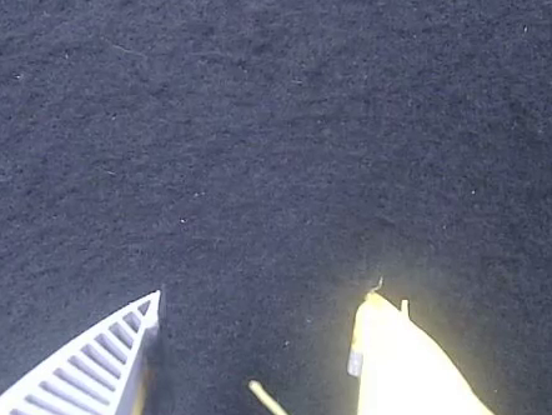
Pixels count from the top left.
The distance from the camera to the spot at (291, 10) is 9 inches.
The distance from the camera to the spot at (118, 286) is 7 inches.
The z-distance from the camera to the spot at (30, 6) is 8 inches.
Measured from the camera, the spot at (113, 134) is 7 inches away.
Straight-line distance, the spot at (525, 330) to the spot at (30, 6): 8 inches.
